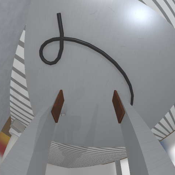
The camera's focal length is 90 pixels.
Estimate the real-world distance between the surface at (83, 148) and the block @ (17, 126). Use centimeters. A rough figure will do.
28 centimeters

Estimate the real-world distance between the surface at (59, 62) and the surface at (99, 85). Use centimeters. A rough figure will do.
8 centimeters

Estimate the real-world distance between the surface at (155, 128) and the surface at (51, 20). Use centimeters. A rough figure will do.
45 centimeters

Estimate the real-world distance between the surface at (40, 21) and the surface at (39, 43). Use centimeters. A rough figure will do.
4 centimeters

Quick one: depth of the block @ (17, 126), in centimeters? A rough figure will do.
22 centimeters

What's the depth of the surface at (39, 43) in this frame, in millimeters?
114 millimeters

